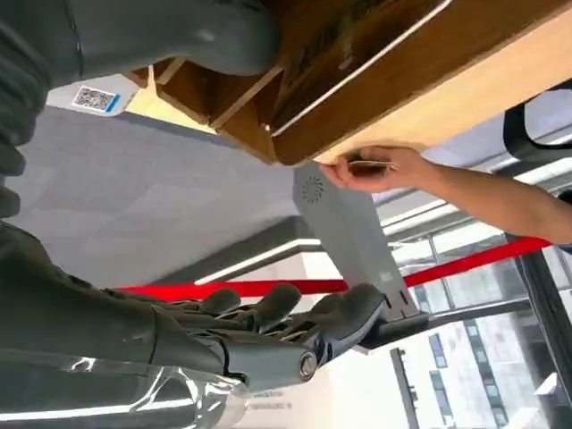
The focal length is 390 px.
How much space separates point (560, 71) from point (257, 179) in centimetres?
209.9

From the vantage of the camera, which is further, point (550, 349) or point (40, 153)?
point (550, 349)

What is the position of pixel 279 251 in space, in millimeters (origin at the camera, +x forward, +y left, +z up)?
(3357, 60, -322)

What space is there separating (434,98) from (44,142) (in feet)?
5.611

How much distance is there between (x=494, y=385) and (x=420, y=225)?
5.201 feet

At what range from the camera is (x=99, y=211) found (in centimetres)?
238.1

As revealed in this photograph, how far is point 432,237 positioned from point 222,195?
8.642 ft

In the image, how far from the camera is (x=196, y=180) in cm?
228.3

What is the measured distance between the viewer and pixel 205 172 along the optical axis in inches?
86.88

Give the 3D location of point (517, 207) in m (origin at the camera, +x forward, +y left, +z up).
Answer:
(0.547, -0.326, 0.009)

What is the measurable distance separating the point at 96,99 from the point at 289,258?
307.3cm

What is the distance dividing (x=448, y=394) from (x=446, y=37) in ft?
12.640

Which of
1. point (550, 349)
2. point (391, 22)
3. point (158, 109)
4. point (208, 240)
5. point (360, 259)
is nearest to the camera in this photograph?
point (391, 22)

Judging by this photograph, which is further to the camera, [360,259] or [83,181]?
[83,181]

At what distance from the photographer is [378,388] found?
10.862ft

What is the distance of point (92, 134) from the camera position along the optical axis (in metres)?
1.646

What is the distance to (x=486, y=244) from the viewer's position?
3829 mm

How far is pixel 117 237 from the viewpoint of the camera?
9.437ft

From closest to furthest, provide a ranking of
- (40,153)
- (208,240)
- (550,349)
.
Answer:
(40,153)
(550,349)
(208,240)

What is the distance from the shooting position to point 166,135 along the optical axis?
1.772 metres

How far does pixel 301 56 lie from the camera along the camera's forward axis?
0.116m

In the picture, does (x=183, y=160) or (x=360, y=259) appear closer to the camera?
(x=360, y=259)

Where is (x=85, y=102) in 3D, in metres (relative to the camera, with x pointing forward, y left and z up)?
(0.256, 0.134, 0.075)
